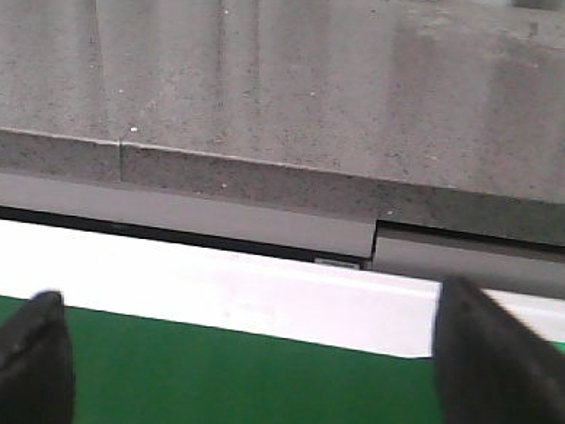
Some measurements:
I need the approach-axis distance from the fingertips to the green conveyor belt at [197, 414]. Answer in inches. 8.3 in.
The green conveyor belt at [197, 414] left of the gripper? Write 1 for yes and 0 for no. 1
